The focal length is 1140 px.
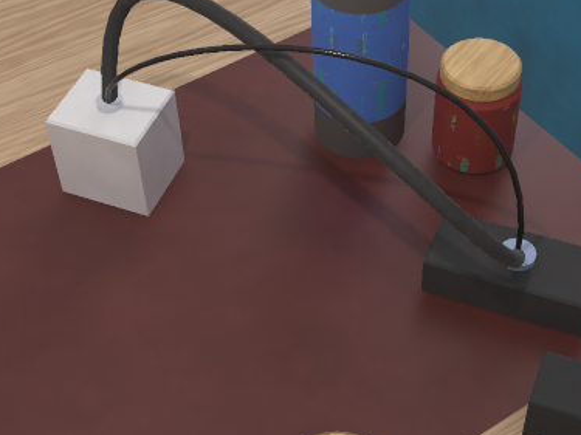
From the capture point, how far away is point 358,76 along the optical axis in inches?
34.10

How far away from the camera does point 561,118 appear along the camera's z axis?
1.49m

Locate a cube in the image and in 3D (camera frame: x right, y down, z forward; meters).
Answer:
(566, 403), at (0.174, 0.117, 0.725)

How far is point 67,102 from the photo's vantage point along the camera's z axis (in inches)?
34.27

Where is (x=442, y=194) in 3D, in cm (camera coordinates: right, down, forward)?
(9.6, -1.5, 71.9)

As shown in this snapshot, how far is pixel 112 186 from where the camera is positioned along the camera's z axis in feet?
2.91

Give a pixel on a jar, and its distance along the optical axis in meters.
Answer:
(487, 93), 0.848 meters

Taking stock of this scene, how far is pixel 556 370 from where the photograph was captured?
74.2 centimetres

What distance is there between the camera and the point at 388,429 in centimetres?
76.6

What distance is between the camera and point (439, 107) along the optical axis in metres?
0.89

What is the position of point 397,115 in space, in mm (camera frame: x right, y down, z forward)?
(86, -83, 916)

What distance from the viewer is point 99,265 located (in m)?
0.87
